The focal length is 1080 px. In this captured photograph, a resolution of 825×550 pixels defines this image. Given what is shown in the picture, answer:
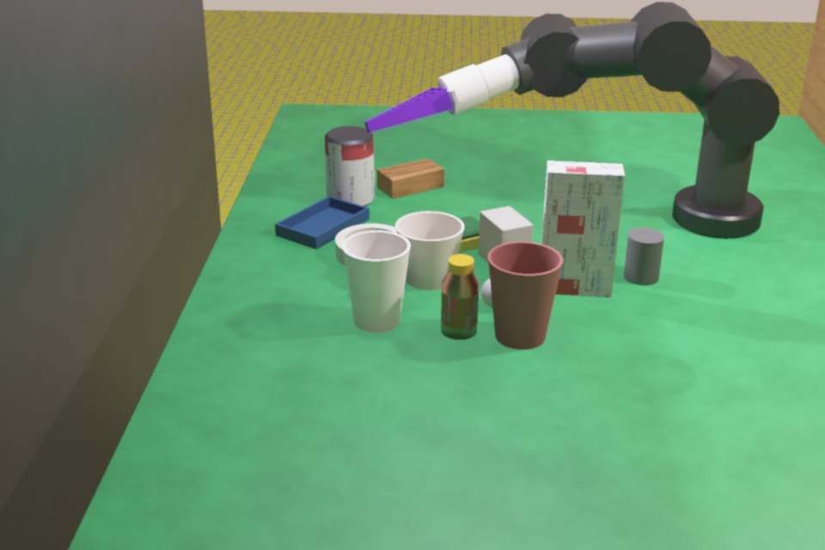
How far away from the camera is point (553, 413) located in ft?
3.866

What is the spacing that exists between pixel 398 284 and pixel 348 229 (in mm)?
253

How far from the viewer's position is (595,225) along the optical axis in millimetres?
1365

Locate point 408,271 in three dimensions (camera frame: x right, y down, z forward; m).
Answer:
(-0.005, -0.004, 1.422)

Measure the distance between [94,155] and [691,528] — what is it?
0.900m

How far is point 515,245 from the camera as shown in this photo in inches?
51.50

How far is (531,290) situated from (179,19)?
3.042 ft

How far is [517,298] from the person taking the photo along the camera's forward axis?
1.253m

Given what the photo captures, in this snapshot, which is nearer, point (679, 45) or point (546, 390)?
point (546, 390)

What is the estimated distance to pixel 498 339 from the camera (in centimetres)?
130.8

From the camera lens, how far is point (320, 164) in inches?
71.29

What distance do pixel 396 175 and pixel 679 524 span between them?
0.819 metres

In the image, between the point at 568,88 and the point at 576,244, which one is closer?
the point at 576,244

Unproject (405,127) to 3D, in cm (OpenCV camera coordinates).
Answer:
(-1.3, -26.9, 197.2)

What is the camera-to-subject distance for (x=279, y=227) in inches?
61.18

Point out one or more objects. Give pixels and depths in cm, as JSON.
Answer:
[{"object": "cup", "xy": [430, 252], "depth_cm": 138.7}, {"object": "can", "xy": [350, 164], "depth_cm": 161.3}]

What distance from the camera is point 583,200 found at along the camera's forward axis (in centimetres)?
135.1
